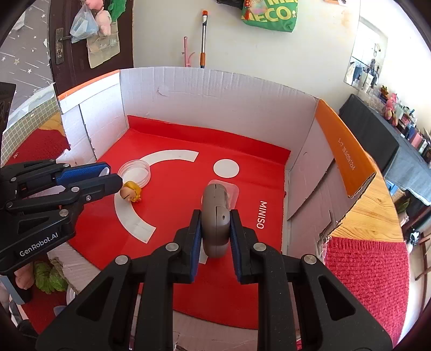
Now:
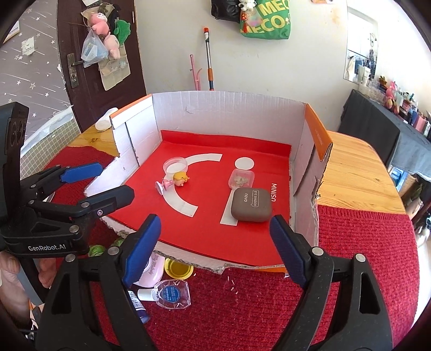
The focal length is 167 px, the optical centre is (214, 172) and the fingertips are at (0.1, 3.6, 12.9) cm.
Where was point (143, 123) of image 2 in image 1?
[104, 106]
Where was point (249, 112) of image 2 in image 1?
[240, 100]
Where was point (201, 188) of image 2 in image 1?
[164, 199]
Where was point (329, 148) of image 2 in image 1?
[367, 181]
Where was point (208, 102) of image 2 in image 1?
[186, 83]
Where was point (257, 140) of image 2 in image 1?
[246, 138]
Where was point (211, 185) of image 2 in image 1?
[179, 196]
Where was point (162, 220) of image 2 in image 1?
[107, 243]
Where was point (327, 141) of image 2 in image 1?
[366, 168]
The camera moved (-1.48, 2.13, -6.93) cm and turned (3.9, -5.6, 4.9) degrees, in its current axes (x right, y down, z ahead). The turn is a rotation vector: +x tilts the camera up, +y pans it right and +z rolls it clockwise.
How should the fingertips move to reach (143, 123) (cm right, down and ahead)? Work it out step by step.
Match in image 1: (104, 106)
Lens distortion: too large to triangulate
Depth ≈ 27.6 cm
Right of the camera ≈ -13.0 cm
Down from the camera ≈ -8.9 cm
From the fingertips = (right, down, depth) - fingertips = (-13.0, -8.9, 27.6) - (0.1, 3.6, 12.9) = (-13.1, -12.5, 14.7) cm
Would the fingertips close on that exact spot? no
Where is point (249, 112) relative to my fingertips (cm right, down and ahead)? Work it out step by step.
Match in image 1: (240, 100)
Lens distortion: small
Without the rotation = (240, 100) rotated by (-3.9, 5.6, -4.9) degrees = (250, 109)
Shift in y = 109 - 112 = -3 px, too small to triangulate
Depth ≈ 25.6 cm
Right of the camera ≈ 5.8 cm
Down from the camera ≈ -9.7 cm
From the fingertips = (right, down, depth) - fingertips = (5.8, -9.7, 25.6) - (0.1, 3.6, 12.9) = (5.7, -13.3, 12.7) cm
Would the fingertips close on that exact spot? no
